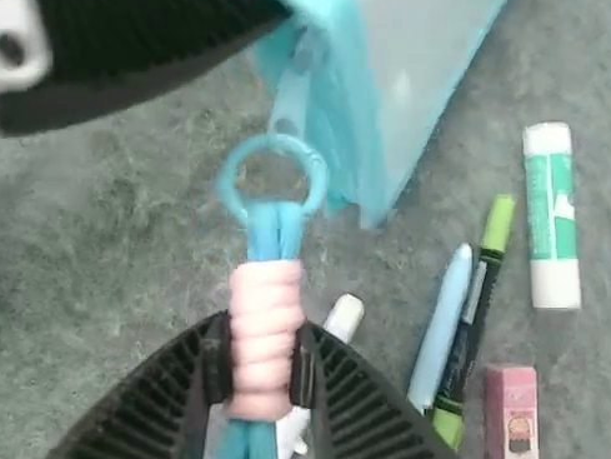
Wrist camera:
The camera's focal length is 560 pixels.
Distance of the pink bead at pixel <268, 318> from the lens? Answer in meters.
0.130 metres
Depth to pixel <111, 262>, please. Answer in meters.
0.233 metres
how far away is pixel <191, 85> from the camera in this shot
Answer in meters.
0.244 metres
